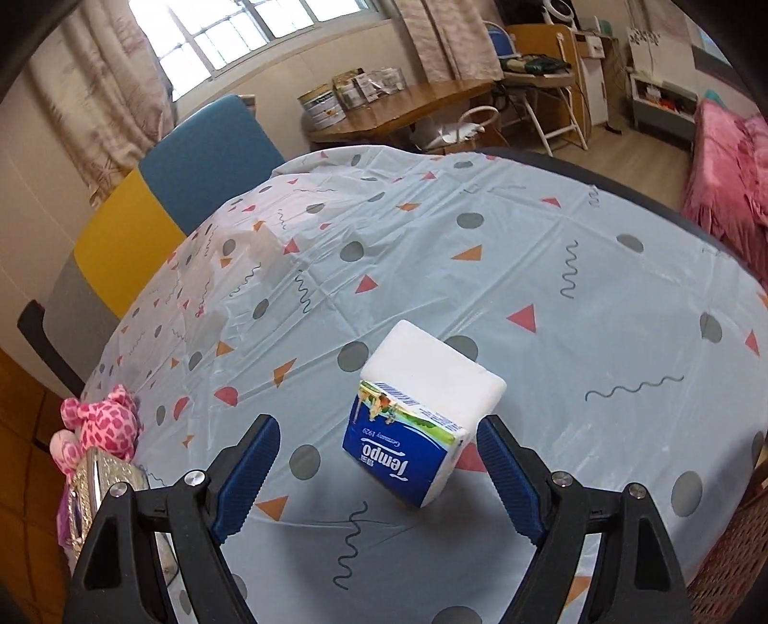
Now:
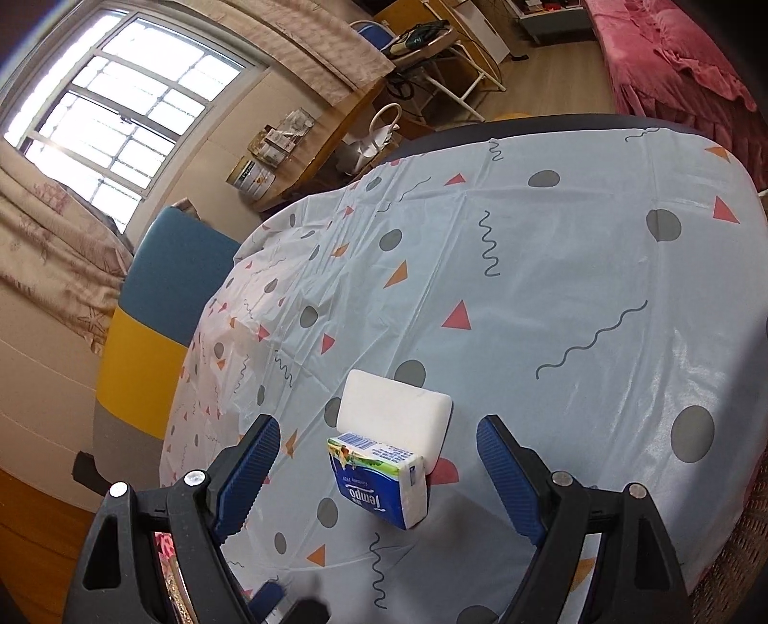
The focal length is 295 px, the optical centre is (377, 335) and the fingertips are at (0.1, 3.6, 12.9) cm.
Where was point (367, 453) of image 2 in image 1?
[415, 411]
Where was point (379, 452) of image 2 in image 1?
[429, 414]
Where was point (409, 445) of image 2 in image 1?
[455, 417]
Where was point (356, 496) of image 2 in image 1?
[371, 454]
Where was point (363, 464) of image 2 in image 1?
[406, 421]
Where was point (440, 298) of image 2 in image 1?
[511, 293]
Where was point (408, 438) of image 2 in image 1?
[455, 410]
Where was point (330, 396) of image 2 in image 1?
[354, 338]
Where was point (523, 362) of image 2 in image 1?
[576, 381]
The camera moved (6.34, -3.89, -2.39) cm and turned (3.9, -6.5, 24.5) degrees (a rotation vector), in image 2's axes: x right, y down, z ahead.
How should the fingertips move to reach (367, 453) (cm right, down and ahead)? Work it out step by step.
Match in image 1: (415, 411)
Lens distortion: small
Without the rotation = (415, 411) rotated by (-3.9, 6.5, -24.5) degrees = (484, 404)
Parallax in x = 484 - 367 = 117 px
Pixels from centre = 484 - 377 = 107 px
Depth = (focal length × move right - pixels from centre × move ahead) / parallax = (295 × 6.34 - 107 × (-2.39)) / 117 = (1870.3 - (-255.73)) / 117 = 2126.03 / 117 = 18.2 cm
Right of the camera ≈ -0.6 cm
Down from the camera ≈ 7.7 cm
From the fingertips = (right, down, depth) - fingertips = (-0.6, 7.7, 18.2) - (0.1, 3.6, 12.9) = (-0.7, 4.1, 5.3) cm
Between the fingers? no
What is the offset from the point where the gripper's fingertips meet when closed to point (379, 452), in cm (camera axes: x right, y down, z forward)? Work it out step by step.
Match in image 1: (429, 414)
Lens distortion: small
Without the rotation = (429, 414) rotated by (-3.9, 6.5, -24.5) degrees = (499, 401)
Parallax in x = 499 - 379 = 120 px
Pixels from centre = 499 - 377 = 122 px
Depth = (focal length × move right - pixels from centre × move ahead) / parallax = (295 × 6.34 - 122 × (-2.39)) / 120 = (1870.3 - (-291.58)) / 120 = 2161.88 / 120 = 18.0 cm
Right of the camera ≈ 0.2 cm
Down from the camera ≈ 7.6 cm
From the fingertips = (right, down, depth) - fingertips = (0.2, 7.6, 18.0) - (0.1, 3.6, 12.9) = (0.1, 4.0, 5.1) cm
Between the fingers? no
